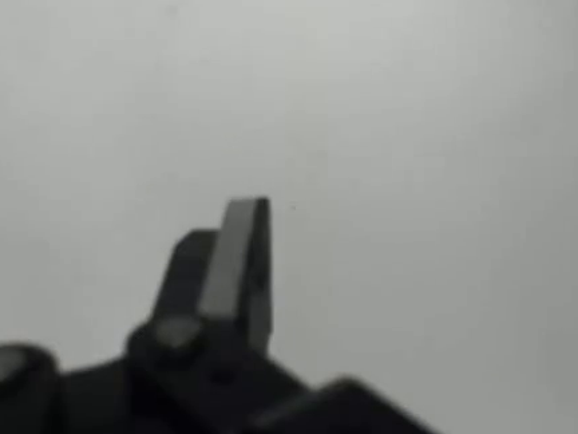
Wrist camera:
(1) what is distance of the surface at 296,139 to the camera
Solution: Roughly 442 mm from the viewpoint.
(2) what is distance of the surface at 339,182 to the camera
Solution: Roughly 444 mm from the viewpoint.
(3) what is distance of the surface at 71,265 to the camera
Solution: Roughly 470 mm from the viewpoint.
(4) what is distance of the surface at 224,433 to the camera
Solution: Roughly 102 mm from the viewpoint.
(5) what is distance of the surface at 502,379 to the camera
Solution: Roughly 459 mm from the viewpoint.
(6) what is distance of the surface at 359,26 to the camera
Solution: Roughly 425 mm from the viewpoint.
